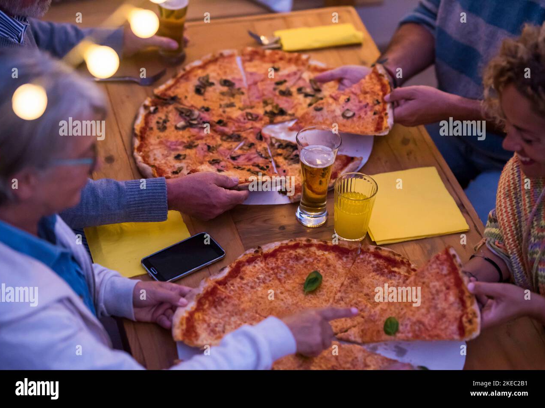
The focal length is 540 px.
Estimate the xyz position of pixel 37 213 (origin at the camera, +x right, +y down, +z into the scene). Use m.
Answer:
(-0.64, 0.03, 1.47)

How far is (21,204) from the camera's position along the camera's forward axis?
4.66 feet

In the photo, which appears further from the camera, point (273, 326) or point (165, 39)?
point (165, 39)

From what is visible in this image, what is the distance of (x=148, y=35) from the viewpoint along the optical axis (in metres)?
3.15

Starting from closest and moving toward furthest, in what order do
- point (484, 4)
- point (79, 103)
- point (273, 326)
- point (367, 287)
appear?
1. point (79, 103)
2. point (273, 326)
3. point (367, 287)
4. point (484, 4)

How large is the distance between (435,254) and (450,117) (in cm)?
99

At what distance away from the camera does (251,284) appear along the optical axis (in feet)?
6.57

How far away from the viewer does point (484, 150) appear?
2980 mm

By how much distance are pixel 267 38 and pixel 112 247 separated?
1.78 metres

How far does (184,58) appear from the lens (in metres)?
3.19

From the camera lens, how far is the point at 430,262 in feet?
6.37

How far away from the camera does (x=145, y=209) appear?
85.9 inches

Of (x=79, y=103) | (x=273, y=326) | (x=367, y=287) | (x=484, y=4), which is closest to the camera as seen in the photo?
(x=79, y=103)

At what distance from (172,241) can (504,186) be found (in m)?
1.35

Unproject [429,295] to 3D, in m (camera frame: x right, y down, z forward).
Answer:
(0.55, 0.32, 1.88)

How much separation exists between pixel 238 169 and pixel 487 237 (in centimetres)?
115

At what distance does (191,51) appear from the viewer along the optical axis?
3.25 metres

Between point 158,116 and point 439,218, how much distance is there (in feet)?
4.93

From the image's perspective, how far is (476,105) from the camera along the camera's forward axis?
2.70 meters

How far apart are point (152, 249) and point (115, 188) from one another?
301mm

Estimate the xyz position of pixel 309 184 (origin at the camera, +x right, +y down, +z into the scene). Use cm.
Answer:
(15, -8, 220)

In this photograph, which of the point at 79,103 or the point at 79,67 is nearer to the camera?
the point at 79,103
